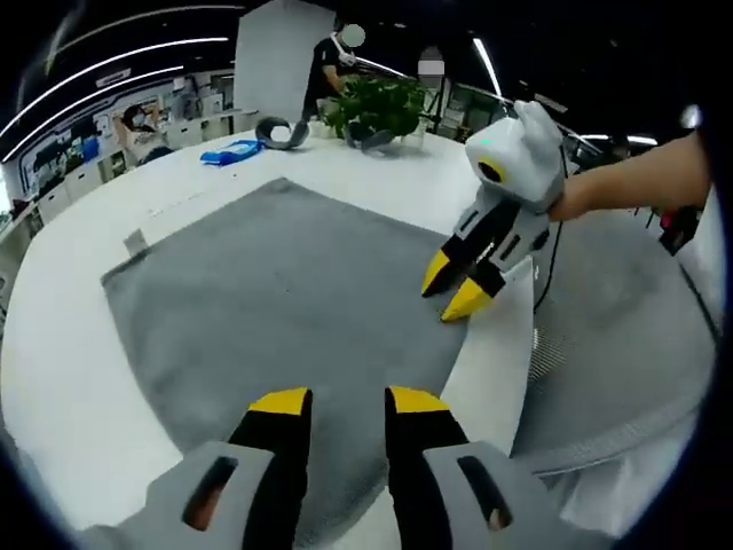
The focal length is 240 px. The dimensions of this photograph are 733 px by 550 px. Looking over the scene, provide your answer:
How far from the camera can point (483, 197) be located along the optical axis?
21.9 centimetres

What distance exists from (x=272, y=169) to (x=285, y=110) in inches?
105.87

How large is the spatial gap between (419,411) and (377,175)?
518 mm

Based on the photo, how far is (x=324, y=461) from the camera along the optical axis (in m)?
0.120

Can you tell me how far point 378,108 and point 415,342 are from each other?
2.461ft

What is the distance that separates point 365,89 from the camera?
0.620 meters

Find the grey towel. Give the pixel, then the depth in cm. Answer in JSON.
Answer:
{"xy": [275, 287], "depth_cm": 22.7}

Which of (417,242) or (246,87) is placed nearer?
(417,242)

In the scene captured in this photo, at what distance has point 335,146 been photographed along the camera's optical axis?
2.345 ft

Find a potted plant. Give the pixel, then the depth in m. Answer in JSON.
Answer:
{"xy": [372, 109], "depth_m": 0.649}

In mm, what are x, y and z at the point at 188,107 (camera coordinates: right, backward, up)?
(-2206, -1975, 2237)

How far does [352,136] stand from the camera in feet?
2.325

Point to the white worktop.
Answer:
(57, 344)

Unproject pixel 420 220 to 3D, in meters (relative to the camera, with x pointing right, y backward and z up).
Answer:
(0.102, -0.375, 0.093)

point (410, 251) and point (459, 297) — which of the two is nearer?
point (459, 297)

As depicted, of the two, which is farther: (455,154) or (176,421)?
(455,154)

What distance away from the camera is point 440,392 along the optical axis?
166mm

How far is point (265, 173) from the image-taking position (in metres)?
0.466

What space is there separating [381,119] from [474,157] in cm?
63.7

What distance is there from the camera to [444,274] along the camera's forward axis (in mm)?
240
